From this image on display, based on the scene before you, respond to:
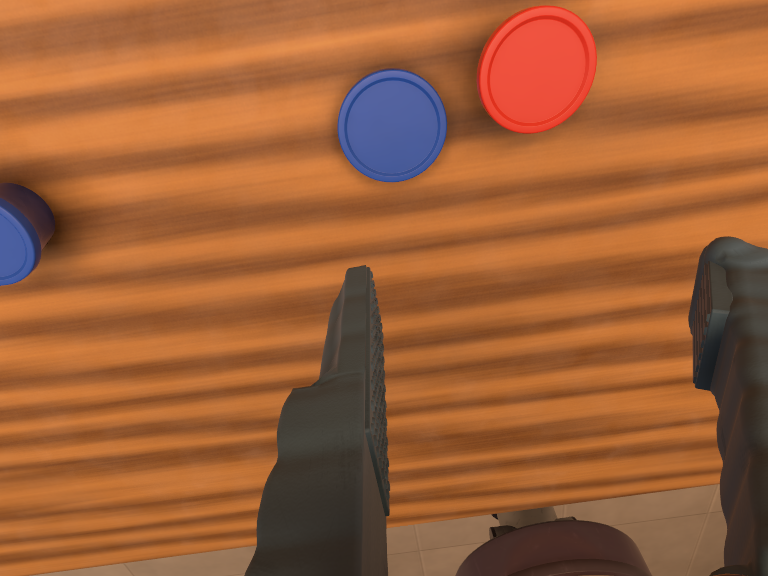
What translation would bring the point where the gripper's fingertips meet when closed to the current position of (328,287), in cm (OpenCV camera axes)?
(-4.8, -0.6, 23.2)

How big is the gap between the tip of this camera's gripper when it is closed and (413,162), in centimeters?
19.3

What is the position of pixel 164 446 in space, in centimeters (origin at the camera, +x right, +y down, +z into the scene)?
(-24.4, 17.6, 53.3)

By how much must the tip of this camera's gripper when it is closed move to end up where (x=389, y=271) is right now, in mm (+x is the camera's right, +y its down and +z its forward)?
(7, -20, 226)

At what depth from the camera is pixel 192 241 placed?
406mm

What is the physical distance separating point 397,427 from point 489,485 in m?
0.160

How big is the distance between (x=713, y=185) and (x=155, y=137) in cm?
45.0

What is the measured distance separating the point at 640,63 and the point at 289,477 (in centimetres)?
38.0

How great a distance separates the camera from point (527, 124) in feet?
1.048

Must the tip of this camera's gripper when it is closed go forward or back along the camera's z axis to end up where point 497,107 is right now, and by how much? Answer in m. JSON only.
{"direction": "forward", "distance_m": 0.110}

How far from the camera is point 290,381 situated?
49.2 cm

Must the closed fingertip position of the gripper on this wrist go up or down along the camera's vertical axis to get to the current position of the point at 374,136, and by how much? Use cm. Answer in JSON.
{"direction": "up", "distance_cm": 11.7}

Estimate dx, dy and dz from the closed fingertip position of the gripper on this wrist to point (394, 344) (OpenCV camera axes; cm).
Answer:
(1.3, 5.0, 27.0)

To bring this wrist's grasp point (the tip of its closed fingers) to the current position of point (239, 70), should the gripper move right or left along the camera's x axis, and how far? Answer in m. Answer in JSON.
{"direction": "left", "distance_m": 0.099}

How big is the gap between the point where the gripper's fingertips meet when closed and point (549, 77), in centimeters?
20.4

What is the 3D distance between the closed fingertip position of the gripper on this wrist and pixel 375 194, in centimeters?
20.5

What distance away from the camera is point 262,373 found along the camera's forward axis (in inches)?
19.09

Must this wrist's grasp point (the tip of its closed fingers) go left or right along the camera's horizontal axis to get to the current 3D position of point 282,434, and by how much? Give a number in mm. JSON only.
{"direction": "left", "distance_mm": 22}

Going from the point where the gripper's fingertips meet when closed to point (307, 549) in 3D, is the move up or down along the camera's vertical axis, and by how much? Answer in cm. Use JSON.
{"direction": "down", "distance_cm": 4.4}

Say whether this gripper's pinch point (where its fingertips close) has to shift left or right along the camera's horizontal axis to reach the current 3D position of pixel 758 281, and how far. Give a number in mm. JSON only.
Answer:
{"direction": "right", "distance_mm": 116}
